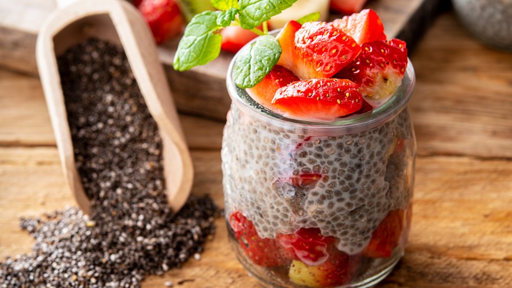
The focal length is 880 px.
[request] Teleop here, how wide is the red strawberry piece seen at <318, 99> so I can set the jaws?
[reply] 1.4cm
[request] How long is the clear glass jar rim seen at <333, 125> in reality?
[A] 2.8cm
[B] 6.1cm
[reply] B
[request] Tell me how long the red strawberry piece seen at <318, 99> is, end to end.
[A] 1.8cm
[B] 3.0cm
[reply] B
